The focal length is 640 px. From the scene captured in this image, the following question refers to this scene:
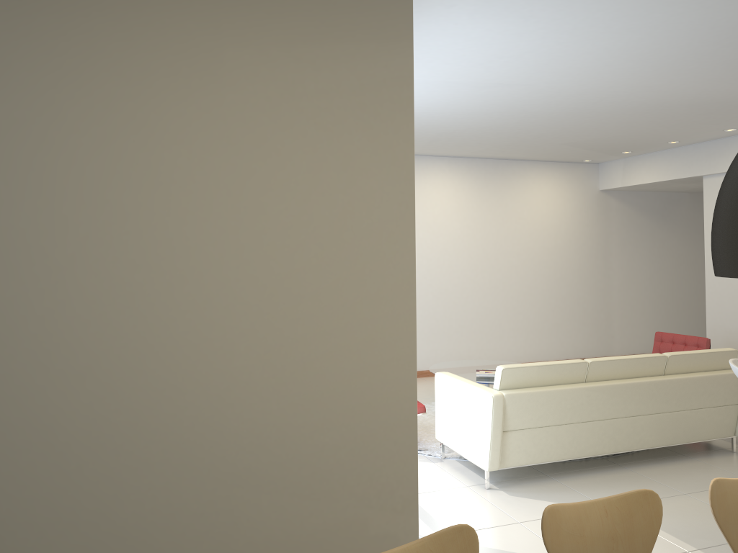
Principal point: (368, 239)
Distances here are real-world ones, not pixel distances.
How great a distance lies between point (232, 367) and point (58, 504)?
2.51 feet

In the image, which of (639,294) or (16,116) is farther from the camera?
(639,294)

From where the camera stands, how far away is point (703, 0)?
3.63 meters

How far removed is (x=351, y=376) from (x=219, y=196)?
921 mm

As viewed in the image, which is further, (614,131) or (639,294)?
(639,294)

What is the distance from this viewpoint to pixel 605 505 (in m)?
2.31

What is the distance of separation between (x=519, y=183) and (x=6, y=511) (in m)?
8.50

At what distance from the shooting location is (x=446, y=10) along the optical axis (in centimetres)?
374

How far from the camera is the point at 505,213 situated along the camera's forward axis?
9.64 metres

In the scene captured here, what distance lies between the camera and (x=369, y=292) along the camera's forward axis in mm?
2713

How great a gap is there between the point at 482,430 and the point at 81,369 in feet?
10.6

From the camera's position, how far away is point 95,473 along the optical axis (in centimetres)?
234

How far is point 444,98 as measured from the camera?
5.86 metres

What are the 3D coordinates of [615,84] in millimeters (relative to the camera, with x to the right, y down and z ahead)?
(2097, -1315, 5436)

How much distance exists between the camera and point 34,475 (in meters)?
2.27

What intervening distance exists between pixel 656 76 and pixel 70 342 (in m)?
4.79

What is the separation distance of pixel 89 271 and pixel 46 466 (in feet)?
2.34

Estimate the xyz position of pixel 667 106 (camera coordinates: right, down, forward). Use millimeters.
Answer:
(2924, -1303, 6260)

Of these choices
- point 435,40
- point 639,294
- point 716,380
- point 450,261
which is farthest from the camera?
point 639,294

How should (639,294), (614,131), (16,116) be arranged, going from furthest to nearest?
(639,294)
(614,131)
(16,116)

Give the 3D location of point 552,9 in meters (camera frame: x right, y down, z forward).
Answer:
(1.07, -1.35, 3.74)

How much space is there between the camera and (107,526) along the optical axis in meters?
2.35
